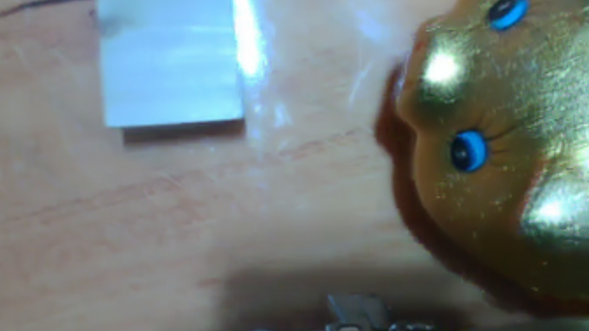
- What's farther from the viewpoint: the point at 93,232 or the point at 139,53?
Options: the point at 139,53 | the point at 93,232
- the point at 93,232
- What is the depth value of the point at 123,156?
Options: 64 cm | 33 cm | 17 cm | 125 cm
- 33 cm
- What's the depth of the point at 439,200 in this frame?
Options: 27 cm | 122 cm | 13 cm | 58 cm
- 27 cm
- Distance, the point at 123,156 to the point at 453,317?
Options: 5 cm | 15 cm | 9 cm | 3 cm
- 15 cm
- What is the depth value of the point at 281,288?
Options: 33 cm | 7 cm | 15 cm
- 33 cm
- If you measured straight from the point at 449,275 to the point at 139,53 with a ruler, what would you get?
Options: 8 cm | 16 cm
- 16 cm
